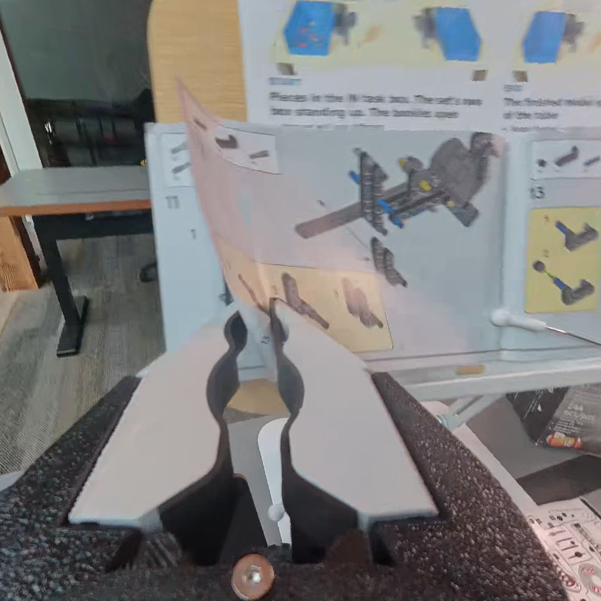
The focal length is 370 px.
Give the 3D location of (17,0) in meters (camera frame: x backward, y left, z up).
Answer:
(-2.529, 1.903, 1.968)

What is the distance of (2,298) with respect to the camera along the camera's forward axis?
74.97 inches

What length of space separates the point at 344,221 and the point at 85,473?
6.31 inches

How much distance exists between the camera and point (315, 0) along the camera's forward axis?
198 mm

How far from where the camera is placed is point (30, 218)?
2735mm

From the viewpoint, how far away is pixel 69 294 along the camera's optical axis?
1614 mm

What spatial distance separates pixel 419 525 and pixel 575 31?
0.29 meters

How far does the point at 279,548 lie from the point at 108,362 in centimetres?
150.5

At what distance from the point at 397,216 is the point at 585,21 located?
15.7 centimetres

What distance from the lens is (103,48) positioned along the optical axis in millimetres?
2814

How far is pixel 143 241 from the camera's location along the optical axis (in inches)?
111.47

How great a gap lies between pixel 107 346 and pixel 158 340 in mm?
229

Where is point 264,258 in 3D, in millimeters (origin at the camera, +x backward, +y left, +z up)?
(-177, 19, 18)

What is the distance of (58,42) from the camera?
269.8 centimetres

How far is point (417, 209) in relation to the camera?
0.21 meters

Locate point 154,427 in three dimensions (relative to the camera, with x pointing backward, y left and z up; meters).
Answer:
(-0.075, 0.033, -0.028)

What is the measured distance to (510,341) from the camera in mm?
233
